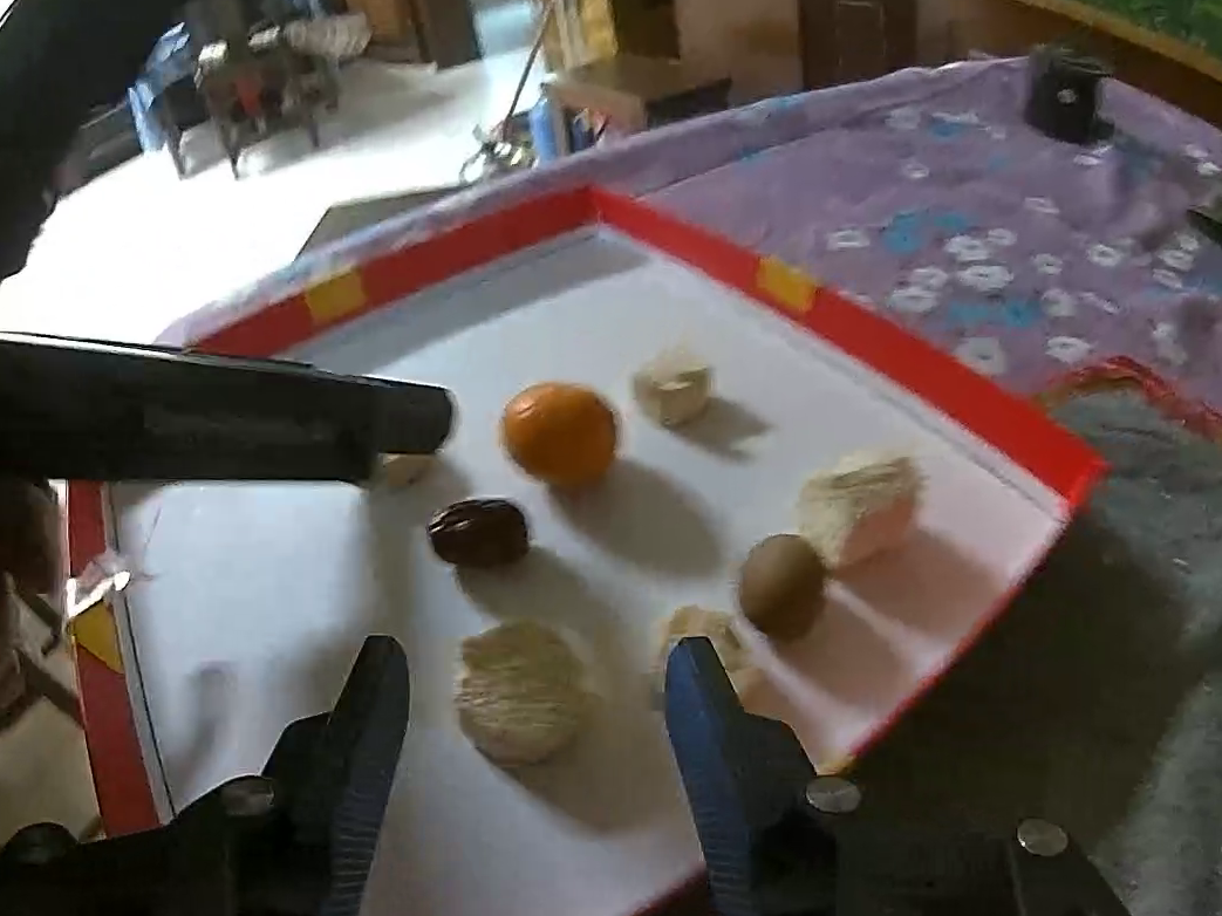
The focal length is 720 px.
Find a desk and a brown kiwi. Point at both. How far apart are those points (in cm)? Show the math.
Desk: at (989, 206), depth ≈ 31.8 cm
Brown kiwi: at (784, 587), depth ≈ 16.0 cm
Offset in the image plane ≈ 26.1 cm
Depth offset = 31.8 - 16.0 = 15.8 cm
Total distance = √(offset in the image plane² + depth offset²) = √(26.1² + 15.8²) = 30.5 cm
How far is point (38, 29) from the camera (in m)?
0.076
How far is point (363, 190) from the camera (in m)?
2.302
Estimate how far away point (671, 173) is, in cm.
38.2
